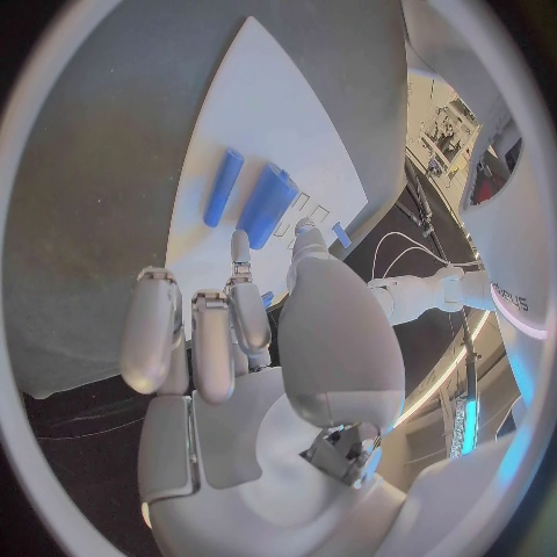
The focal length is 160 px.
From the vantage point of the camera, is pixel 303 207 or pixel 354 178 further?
pixel 354 178

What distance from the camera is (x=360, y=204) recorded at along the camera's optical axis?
313 mm

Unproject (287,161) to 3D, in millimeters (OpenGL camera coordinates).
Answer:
(13, 85, -128)

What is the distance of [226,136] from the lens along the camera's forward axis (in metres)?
0.085

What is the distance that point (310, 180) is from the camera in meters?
0.164

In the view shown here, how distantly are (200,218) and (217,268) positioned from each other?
0.074m

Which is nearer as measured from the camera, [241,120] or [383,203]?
[241,120]

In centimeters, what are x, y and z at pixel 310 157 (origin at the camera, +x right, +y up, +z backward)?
(3.8, 9.7, -13.7)

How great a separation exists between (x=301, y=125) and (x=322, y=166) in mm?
60

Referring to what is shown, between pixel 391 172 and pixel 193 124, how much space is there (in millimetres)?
426

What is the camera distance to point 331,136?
5.09 inches

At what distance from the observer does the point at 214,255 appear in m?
0.167

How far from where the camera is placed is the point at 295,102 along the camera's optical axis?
0.288 feet

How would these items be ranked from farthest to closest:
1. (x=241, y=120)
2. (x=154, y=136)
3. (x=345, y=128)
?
(x=345, y=128), (x=241, y=120), (x=154, y=136)

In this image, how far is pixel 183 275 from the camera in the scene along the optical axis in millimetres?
159

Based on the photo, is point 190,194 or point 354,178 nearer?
point 190,194

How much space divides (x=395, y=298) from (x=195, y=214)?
18.73 inches

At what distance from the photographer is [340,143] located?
143mm

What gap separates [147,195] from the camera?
0.271 feet

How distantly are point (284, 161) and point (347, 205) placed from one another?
20.1 centimetres

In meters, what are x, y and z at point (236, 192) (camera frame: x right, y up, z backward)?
(-0.031, 0.058, -0.124)

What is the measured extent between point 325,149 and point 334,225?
164 mm

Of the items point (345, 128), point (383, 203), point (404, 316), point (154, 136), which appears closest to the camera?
point (154, 136)
